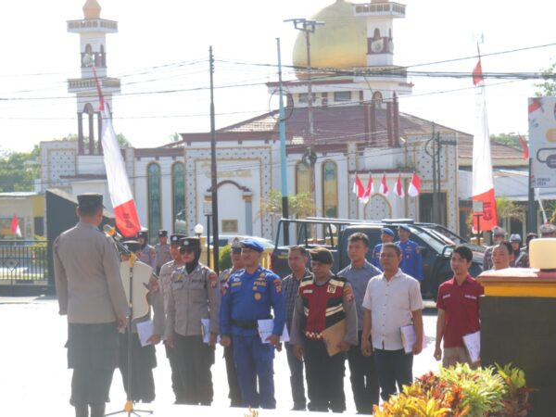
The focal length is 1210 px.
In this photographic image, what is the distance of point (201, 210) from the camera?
5423 centimetres

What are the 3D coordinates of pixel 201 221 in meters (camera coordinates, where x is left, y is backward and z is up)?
(3.42, -54.01, -0.56)

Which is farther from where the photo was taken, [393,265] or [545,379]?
[393,265]

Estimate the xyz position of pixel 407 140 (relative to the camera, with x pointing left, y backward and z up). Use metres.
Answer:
(-5.41, -50.51, 2.85)

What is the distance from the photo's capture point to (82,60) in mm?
61031

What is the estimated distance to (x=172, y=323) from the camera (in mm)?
11659

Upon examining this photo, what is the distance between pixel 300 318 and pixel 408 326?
3.51ft

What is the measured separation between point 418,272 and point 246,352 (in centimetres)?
976

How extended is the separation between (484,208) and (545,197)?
22.9 m

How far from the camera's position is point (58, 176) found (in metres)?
60.4

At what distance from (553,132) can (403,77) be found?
26959 millimetres

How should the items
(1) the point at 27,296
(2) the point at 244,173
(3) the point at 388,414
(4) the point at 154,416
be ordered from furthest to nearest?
(2) the point at 244,173 > (1) the point at 27,296 > (4) the point at 154,416 > (3) the point at 388,414

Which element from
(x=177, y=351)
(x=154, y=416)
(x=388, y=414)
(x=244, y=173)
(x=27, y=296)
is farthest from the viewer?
(x=244, y=173)

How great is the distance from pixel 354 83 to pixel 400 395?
49896 mm

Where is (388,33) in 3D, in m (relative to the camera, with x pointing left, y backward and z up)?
(-5.09, -55.52, 8.03)

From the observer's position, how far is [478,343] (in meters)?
9.88

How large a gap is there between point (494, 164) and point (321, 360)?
53801 millimetres

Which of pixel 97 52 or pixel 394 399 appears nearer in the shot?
pixel 394 399

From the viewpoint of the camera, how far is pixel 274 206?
4966 cm

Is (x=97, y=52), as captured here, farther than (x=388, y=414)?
Yes

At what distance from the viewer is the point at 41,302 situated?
3002cm

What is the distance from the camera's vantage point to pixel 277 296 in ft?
36.1

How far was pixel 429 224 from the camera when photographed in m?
23.8
